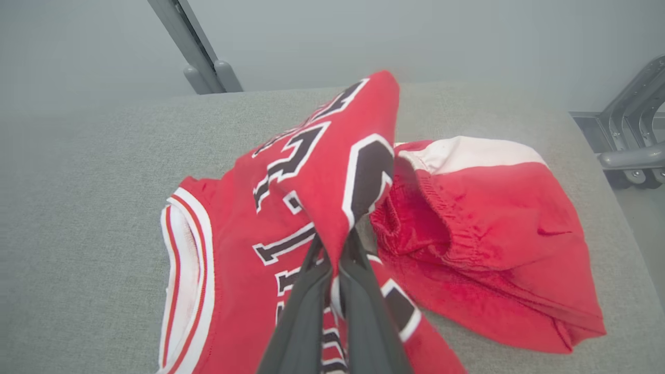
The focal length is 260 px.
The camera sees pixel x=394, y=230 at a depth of 18 centimetres.
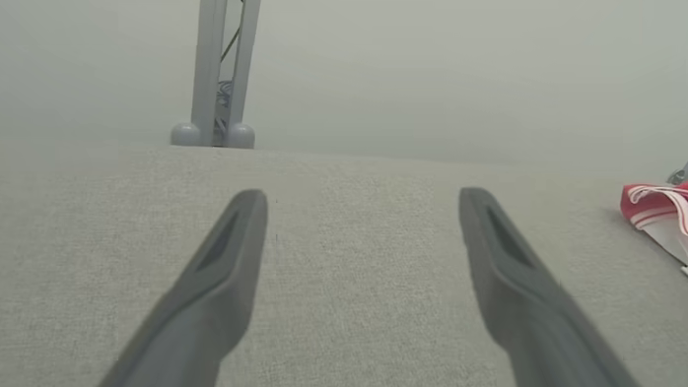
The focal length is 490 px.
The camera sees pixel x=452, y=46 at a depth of 70 centimetres.
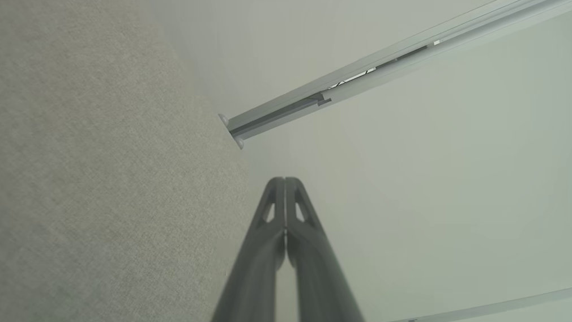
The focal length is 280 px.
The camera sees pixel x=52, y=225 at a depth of 15 centimetres.
